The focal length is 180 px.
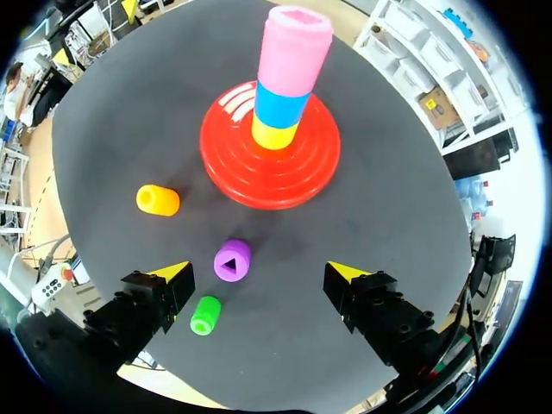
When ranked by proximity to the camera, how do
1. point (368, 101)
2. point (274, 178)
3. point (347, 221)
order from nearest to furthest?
1. point (274, 178)
2. point (347, 221)
3. point (368, 101)

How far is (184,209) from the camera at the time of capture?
0.20 metres

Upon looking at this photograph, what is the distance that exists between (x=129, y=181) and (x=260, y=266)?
0.21m

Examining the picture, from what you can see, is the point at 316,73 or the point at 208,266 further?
the point at 208,266

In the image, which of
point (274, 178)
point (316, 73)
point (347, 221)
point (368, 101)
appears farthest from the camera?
point (368, 101)

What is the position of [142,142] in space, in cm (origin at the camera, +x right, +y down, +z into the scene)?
(-17.4, -8.3, 20.6)

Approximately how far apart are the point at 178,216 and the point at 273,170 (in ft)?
0.40

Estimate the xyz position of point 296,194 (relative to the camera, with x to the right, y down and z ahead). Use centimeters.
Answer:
(3.2, -0.7, 18.7)

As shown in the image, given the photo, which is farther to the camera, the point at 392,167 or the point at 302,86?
the point at 392,167

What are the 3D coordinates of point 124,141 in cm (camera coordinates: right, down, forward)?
(-21.4, -9.2, 20.4)

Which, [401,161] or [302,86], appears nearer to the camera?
[302,86]

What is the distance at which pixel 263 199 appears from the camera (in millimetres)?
185

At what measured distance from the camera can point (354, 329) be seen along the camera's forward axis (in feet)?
0.20

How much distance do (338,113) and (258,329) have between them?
312 millimetres

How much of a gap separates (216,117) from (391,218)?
0.27 meters

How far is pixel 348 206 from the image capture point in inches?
8.32

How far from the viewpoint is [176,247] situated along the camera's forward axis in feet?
0.64

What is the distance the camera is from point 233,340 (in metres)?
0.19

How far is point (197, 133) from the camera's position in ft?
0.69

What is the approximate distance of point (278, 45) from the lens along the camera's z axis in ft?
0.22

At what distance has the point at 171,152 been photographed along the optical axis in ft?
0.68

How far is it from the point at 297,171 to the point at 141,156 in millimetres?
206

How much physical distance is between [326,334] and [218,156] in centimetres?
26.6
